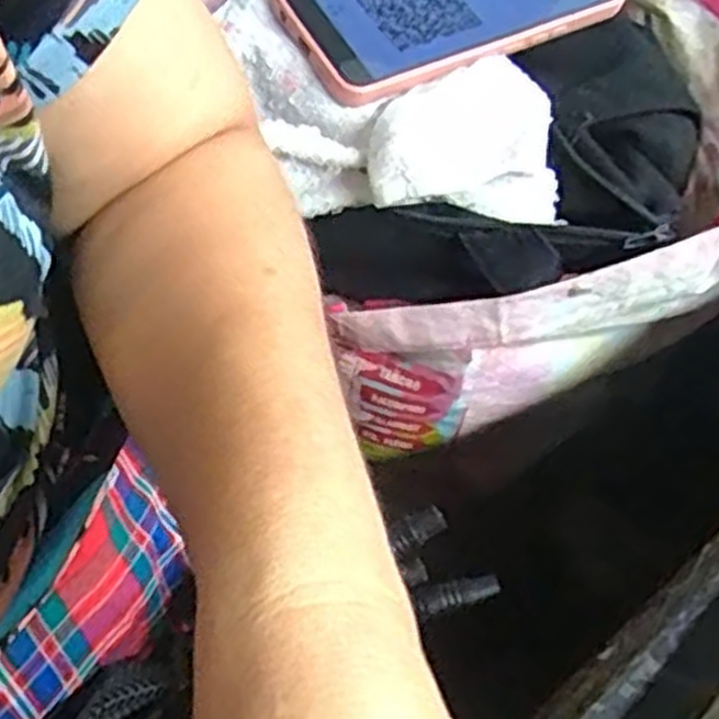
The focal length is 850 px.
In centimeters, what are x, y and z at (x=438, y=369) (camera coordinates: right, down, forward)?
(3.5, 0.4, 39.5)

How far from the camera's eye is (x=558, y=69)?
408mm

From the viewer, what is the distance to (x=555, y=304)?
1.220ft

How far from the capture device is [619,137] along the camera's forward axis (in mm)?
398

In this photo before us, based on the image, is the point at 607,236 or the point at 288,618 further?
the point at 607,236

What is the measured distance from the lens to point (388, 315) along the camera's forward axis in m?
0.376

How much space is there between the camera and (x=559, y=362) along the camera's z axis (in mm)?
408

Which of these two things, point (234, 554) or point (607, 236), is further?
point (607, 236)

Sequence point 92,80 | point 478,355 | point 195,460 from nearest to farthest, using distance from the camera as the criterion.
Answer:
point 195,460, point 92,80, point 478,355

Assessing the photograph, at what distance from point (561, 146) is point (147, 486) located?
0.237 metres

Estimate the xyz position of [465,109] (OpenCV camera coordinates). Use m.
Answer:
(0.047, -0.113, 0.389)

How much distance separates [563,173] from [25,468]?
0.257 m

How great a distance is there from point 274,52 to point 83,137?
0.183 m

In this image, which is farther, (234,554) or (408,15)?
(408,15)

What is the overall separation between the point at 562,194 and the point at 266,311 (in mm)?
202

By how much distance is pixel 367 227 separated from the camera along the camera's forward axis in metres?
0.387

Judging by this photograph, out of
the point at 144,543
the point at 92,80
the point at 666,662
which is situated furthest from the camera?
the point at 144,543

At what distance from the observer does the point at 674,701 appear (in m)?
0.243

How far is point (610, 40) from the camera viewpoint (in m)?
0.436

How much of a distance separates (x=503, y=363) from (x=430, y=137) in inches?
4.20

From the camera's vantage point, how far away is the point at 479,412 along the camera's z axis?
420 mm

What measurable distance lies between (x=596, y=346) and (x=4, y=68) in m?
0.294

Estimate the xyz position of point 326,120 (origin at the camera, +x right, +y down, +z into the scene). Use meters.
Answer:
(-0.016, -0.111, 0.392)
